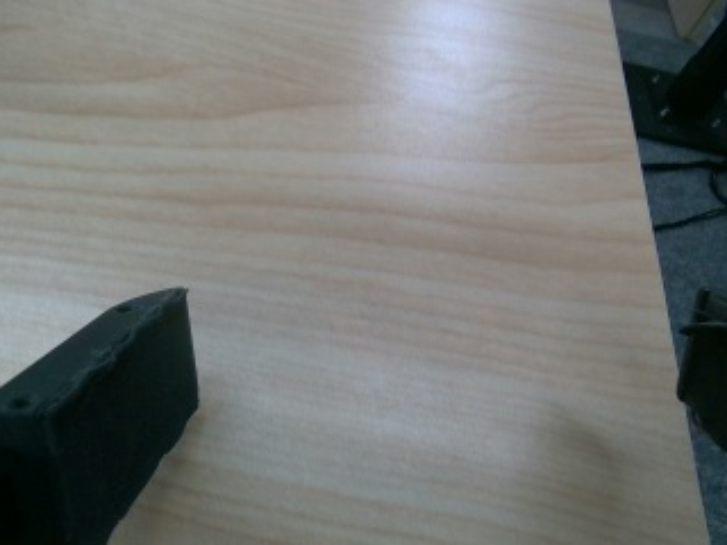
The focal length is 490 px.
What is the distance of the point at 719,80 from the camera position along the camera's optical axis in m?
1.299

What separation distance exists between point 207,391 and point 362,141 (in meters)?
0.084

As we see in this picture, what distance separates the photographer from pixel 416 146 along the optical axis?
15.0 centimetres

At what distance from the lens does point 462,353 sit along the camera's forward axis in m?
0.116

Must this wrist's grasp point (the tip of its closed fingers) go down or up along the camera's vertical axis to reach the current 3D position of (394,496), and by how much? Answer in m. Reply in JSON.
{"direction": "down", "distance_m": 0.036}

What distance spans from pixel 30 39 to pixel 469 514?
182 mm

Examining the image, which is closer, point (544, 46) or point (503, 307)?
point (503, 307)

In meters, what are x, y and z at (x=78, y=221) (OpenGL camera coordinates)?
(-0.069, 0.012, -0.124)

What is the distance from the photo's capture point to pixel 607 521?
0.325 ft

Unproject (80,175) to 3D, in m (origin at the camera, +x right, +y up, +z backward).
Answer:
(-0.073, 0.025, -0.131)

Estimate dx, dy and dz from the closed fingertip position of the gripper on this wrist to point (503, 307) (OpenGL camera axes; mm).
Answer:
(20, 0, -12)

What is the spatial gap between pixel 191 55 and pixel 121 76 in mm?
22

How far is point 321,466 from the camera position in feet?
0.327

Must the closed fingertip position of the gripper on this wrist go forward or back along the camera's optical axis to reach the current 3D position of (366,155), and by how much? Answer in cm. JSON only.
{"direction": "forward", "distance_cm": 3.5}

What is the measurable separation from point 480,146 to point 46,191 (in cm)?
12.1

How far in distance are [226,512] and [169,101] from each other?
115mm

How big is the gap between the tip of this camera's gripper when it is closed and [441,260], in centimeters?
2.2

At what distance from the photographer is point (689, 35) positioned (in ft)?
4.821

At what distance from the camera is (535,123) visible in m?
0.162

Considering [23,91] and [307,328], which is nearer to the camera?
[307,328]

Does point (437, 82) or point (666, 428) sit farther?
point (437, 82)

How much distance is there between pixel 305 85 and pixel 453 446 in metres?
0.118

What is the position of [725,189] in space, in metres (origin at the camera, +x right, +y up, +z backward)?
(0.948, 0.217, -1.226)

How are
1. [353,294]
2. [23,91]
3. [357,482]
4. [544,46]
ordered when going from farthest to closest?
[544,46], [23,91], [353,294], [357,482]

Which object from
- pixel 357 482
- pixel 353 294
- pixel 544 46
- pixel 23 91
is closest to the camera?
pixel 357 482

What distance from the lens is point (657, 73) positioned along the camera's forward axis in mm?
1438

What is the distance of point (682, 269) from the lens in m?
1.075
